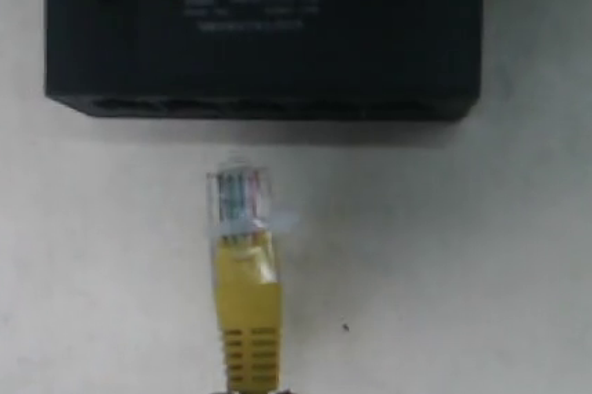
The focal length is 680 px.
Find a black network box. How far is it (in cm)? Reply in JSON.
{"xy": [349, 42], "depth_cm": 12.0}
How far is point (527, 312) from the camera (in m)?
0.139
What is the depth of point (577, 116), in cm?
13.7
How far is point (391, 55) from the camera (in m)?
0.119
